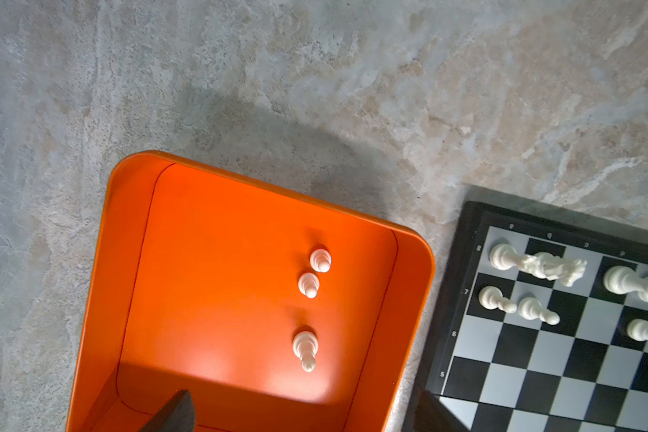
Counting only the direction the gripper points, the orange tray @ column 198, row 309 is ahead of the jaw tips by 10.9 centimetres.
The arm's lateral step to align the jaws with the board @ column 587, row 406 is 23.8 centimetres to the right.
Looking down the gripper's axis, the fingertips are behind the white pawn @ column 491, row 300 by 10.3 centimetres.
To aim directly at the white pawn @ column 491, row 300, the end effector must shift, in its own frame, down.
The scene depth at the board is 23.4 centimetres.
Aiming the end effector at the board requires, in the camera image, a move down.
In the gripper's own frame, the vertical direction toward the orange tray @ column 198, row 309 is down.
